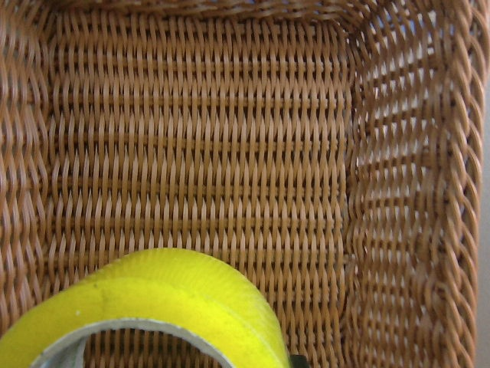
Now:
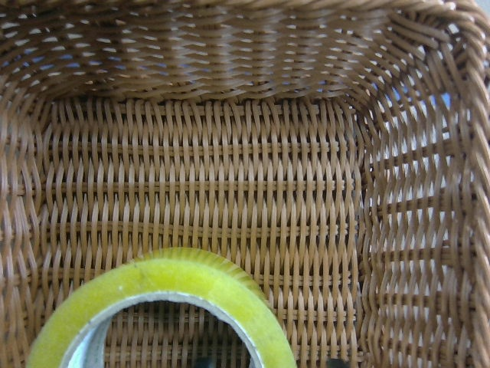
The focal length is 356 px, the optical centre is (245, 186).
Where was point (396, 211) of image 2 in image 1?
[382, 125]
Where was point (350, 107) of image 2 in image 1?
[343, 31]
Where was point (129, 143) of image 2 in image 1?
[134, 57]
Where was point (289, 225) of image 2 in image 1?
[284, 140]
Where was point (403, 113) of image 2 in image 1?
[393, 32]
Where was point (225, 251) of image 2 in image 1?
[226, 162]
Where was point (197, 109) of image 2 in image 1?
[200, 25]
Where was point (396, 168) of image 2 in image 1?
[384, 85]
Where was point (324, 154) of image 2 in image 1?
[318, 74]
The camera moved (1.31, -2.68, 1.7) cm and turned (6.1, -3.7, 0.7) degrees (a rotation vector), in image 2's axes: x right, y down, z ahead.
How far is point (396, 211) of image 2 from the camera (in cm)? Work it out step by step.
In image 1: (382, 125)
Lens distortion: small
With the camera's turn undone = (382, 125) rotated by (-6.1, 3.7, -0.7) degrees = (407, 161)
Disparity in y = 161 - 211 = -50 px
Pixels from centre = 161 - 186 = -25 px
Depth = (focal length * move down - pixels from centre * move ahead) / disparity = (356 * (-2.68) - (-25) * 1.7) / (-50) = (-954.08 - (-42.5)) / (-50) = -911.58 / (-50) = 18.2 cm
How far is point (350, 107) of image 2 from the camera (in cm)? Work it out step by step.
In image 1: (343, 31)
Lens distortion: small
With the camera's turn undone = (343, 31) rotated by (-6.1, 3.7, -0.7) degrees = (362, 70)
Disparity in y = 70 - 107 = -37 px
Pixels from centre = 70 - 186 = -116 px
Depth = (focal length * move down - pixels from centre * move ahead) / disparity = (356 * (-2.68) - (-116) * 1.7) / (-37) = (-954.08 - (-197.2)) / (-37) = -756.88 / (-37) = 20.5 cm
